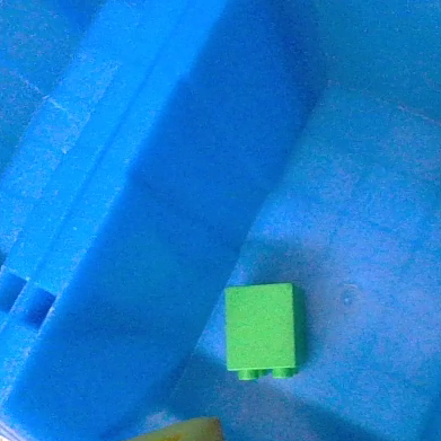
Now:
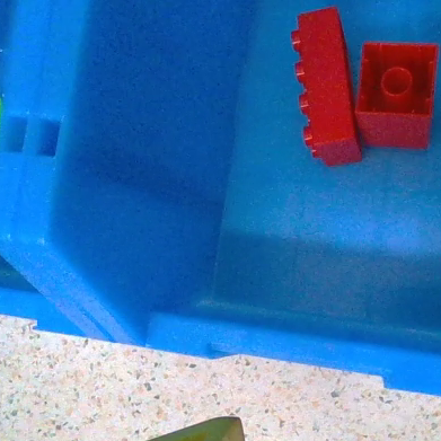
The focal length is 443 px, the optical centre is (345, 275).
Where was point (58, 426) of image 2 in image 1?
out of view
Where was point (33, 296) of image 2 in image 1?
out of view
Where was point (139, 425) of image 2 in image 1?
out of view
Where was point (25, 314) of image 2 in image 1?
out of view
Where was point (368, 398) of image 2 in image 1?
out of view
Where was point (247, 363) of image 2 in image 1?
out of view
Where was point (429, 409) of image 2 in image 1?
out of view
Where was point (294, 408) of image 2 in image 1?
out of view
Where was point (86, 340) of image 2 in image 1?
out of view
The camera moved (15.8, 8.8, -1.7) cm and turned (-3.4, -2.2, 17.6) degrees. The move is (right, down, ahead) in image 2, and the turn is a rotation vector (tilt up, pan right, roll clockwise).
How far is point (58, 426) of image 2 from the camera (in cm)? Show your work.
In image 1: out of view, so can't triangulate
Estimated depth ~ 24.4 cm
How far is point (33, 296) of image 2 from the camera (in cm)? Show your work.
In image 1: out of view, so can't triangulate
Estimated depth ~ 18.8 cm
